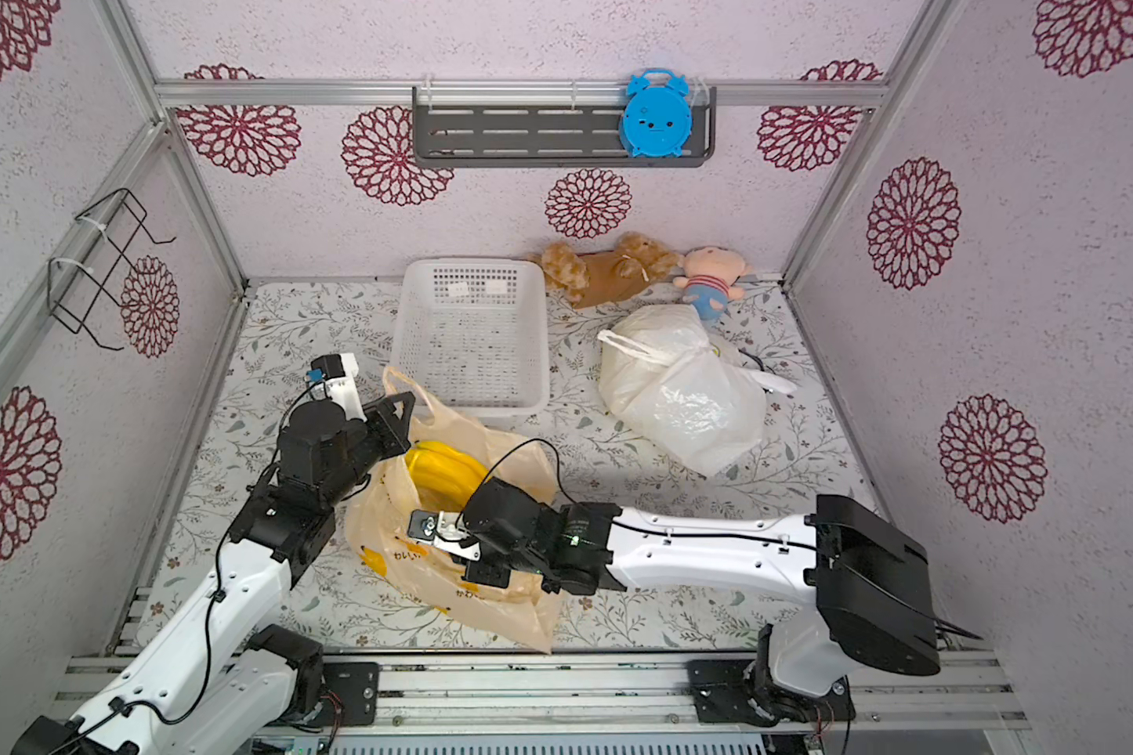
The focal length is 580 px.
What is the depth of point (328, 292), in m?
1.226
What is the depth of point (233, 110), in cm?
98.5
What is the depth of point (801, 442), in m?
1.001
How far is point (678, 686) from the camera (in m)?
0.781
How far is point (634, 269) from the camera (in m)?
1.084
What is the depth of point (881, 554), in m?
0.462
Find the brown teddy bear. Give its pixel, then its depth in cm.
(584, 279), 110.6 cm
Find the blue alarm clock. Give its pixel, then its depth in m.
(656, 111), 0.919 m
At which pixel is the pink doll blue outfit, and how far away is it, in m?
(711, 276), 1.156 m
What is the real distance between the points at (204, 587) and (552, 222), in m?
0.891
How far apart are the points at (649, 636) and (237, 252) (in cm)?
104.7
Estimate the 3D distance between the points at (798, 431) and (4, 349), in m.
1.142
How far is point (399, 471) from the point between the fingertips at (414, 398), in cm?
9.7
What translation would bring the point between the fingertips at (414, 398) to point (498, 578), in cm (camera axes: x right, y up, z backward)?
11.3, -20.8, 8.5
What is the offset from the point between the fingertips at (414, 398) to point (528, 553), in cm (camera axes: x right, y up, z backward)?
14.1, -13.4, 20.4
